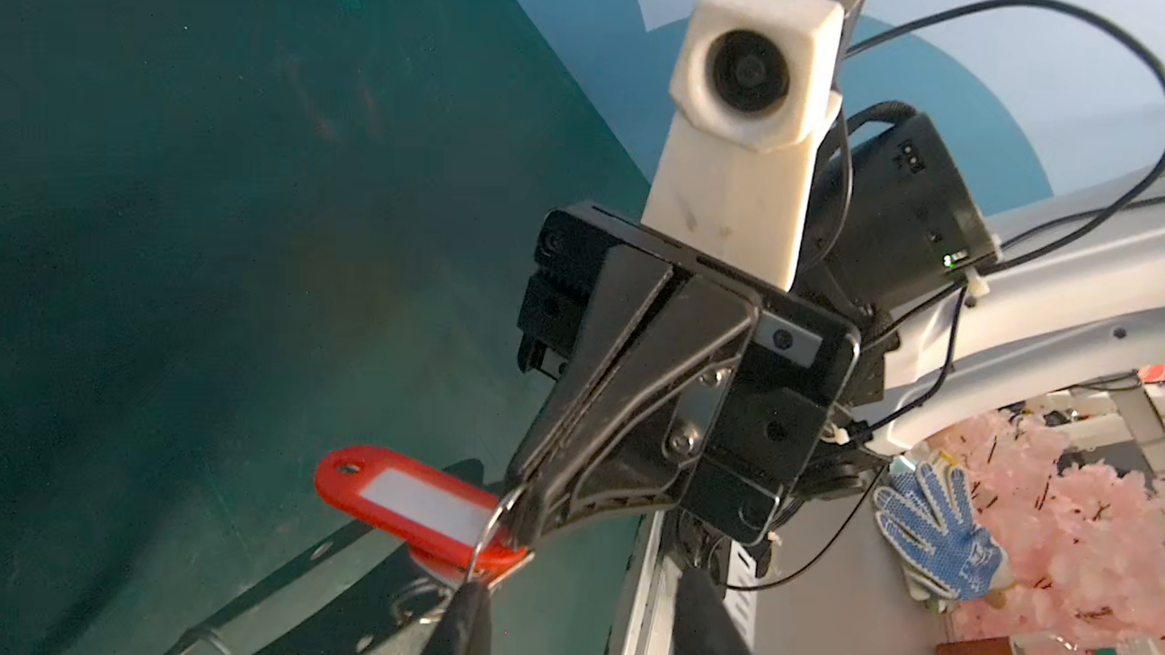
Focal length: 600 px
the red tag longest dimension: 39 mm
